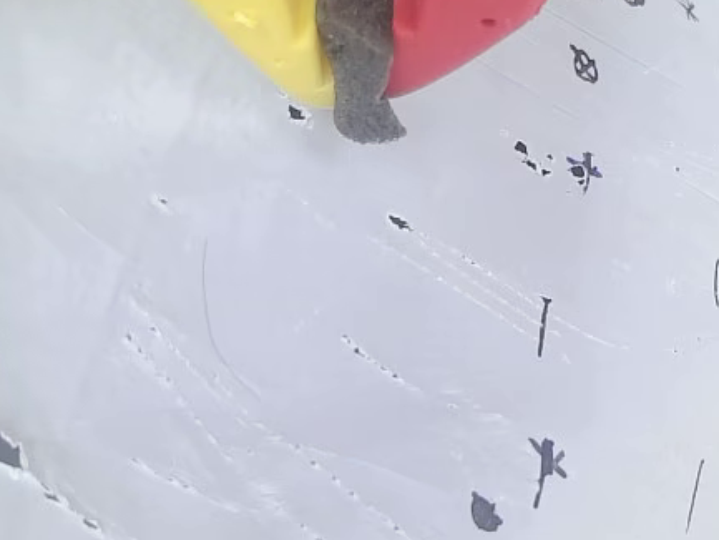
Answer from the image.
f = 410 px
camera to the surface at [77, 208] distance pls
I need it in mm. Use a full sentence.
The distance between the lens and the surface at [77, 208] is 105 millimeters.

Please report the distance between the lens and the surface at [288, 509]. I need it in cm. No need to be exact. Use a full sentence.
The range from the camera to the surface at [288, 509] is 10 centimeters.

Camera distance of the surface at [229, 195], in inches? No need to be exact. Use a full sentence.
Measured from the camera, the surface at [229, 195] is 4 inches away.

